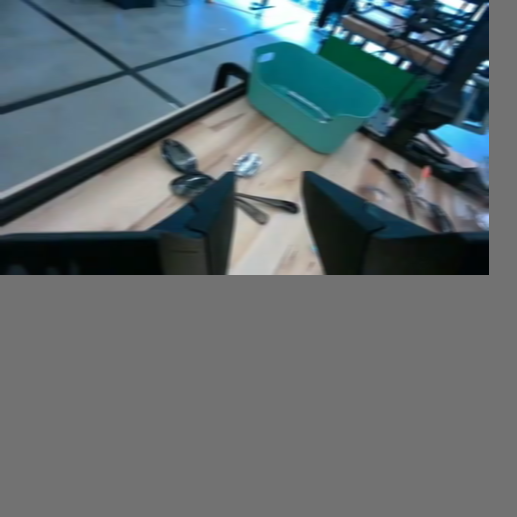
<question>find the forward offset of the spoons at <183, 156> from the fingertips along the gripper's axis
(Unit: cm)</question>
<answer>25.9cm.</answer>
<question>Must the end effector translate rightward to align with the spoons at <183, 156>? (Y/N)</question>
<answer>N.</answer>
